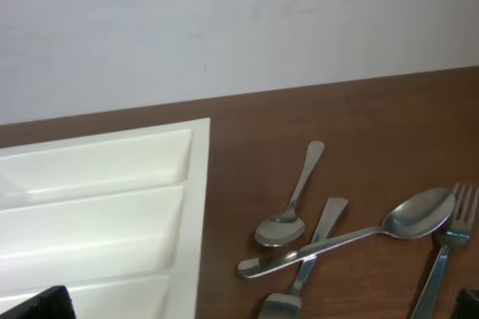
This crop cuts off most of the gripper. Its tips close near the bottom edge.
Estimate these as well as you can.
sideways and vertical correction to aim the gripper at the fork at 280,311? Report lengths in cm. Depth aside, aligning with the fork at 280,311 needs a move of 1 cm right and 14 cm down.
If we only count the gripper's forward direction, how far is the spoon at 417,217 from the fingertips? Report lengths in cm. Along the tool axis, the spoon at 417,217 sits beyond the tool tip by 21 cm.
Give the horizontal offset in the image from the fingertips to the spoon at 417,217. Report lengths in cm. The horizontal offset in the image from the tool tip to the spoon at 417,217 is 13 cm right.
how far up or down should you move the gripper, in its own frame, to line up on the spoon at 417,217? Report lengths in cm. The up/down move of the end effector in its own frame that lines it up with the spoon at 417,217 is 11 cm down.
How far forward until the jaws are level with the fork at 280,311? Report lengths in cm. Ignoring sideways offset, the fork at 280,311 is ahead of the fingertips along the gripper's axis by 13 cm.
